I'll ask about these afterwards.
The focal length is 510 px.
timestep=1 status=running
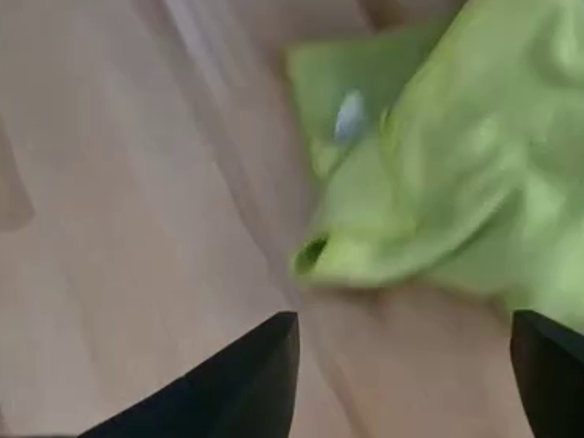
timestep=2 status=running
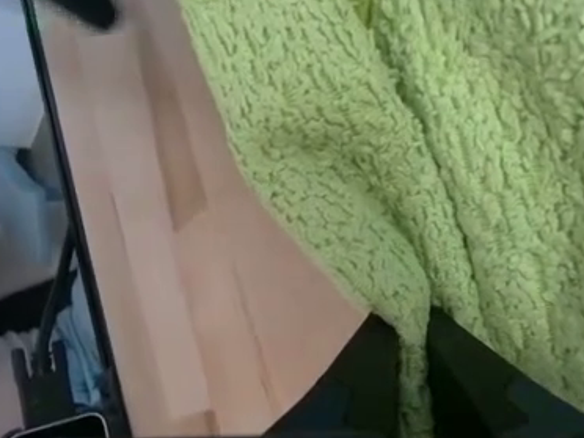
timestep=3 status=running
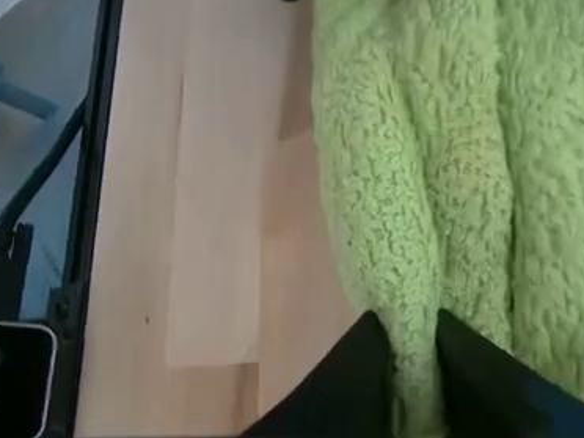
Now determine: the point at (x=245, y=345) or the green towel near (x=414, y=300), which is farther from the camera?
The point at (x=245, y=345)
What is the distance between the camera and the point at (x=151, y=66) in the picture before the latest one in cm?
22.0 centimetres
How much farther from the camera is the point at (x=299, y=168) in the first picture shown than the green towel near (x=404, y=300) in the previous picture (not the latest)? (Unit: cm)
14.4 centimetres
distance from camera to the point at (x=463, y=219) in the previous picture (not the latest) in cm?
10.4 centimetres
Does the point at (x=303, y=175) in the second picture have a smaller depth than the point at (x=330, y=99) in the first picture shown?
Yep
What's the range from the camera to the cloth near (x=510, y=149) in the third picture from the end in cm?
20.2 centimetres
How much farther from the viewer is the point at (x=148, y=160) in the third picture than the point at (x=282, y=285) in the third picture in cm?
6.3 centimetres
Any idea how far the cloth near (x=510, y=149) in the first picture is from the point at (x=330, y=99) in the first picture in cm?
8.7 centimetres
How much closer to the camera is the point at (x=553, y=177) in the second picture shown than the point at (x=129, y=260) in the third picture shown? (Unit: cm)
11.5 centimetres
